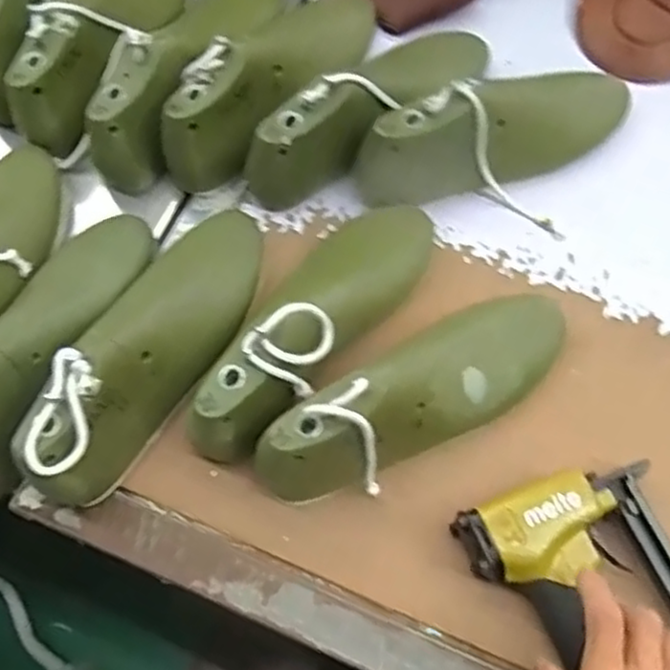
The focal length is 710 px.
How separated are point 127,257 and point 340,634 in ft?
1.083

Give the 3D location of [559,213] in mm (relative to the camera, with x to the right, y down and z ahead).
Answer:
(193, -104, 614)

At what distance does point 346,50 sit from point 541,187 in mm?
218

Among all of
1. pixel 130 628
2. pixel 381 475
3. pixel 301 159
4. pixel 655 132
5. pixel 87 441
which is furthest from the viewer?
pixel 130 628

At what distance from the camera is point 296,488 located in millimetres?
492

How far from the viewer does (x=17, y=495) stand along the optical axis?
528 millimetres

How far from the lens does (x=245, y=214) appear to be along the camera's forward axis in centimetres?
59.8

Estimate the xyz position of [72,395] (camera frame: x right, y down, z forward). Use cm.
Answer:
(-17.0, 3.9, 46.2)

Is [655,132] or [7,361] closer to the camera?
[7,361]

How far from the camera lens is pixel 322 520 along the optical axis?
51.7cm

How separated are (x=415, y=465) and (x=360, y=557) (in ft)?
0.253

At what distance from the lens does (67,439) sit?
466mm

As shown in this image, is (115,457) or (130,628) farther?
(130,628)

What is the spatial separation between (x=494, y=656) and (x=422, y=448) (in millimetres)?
145

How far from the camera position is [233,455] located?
50.9cm

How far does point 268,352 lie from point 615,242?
325mm

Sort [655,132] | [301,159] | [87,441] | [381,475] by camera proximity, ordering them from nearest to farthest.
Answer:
1. [87,441]
2. [381,475]
3. [301,159]
4. [655,132]

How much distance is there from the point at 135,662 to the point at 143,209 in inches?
43.29

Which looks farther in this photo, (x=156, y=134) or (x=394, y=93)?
(x=394, y=93)

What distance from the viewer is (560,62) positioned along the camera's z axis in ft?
2.230

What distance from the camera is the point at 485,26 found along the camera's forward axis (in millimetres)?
680

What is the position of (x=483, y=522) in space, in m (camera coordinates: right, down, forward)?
(0.099, 0.125, 0.474)

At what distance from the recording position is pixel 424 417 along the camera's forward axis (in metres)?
0.497
